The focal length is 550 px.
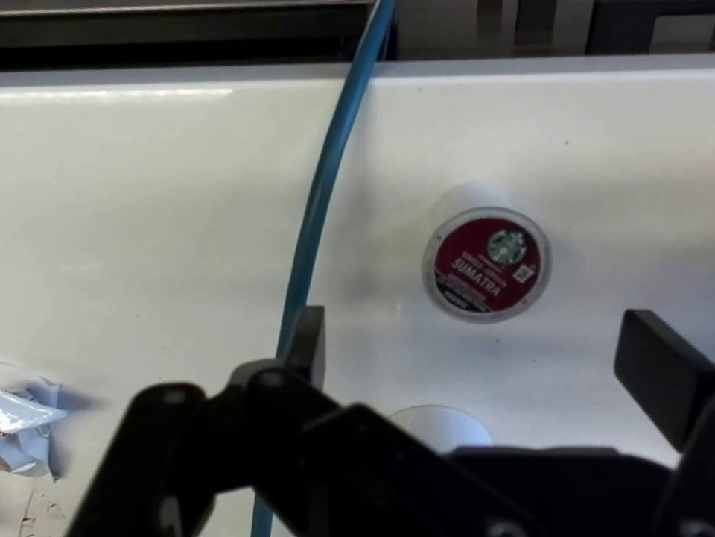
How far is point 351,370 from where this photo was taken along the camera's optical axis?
28.4 cm

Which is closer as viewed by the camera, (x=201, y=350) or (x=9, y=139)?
(x=9, y=139)

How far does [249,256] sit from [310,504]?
0.561 ft

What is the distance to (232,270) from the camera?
0.857 ft

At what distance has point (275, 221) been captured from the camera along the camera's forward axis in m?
0.248

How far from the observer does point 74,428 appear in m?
0.316

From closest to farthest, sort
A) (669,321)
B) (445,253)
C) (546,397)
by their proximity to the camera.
(445,253), (669,321), (546,397)

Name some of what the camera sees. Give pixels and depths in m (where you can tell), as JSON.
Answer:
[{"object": "dark red lid", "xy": [486, 265], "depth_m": 0.205}, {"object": "blue-green cable", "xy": [322, 186]}]

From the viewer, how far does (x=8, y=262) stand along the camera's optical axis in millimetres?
268

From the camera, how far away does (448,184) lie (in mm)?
233

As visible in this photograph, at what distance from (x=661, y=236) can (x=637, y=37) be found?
0.134m

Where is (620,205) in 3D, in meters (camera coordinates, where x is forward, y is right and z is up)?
(0.232, 0.112, 0.027)

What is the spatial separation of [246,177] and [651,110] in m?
0.168

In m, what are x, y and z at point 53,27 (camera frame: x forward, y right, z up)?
(0.277, -0.152, 0.120)

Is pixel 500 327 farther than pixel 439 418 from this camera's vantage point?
No

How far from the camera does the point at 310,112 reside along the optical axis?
0.224 meters

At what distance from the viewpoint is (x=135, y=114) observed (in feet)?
0.755

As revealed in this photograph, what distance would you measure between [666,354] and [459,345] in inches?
5.65
